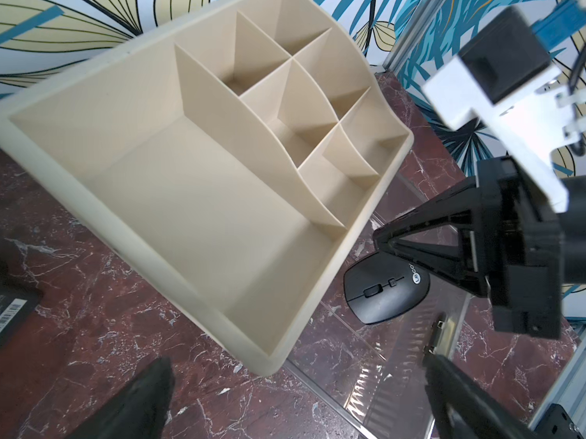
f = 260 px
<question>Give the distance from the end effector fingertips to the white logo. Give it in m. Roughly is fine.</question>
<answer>Around 0.19 m, I'd say.</answer>
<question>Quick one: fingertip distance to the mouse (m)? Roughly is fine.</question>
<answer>About 0.16 m from the mouse.</answer>
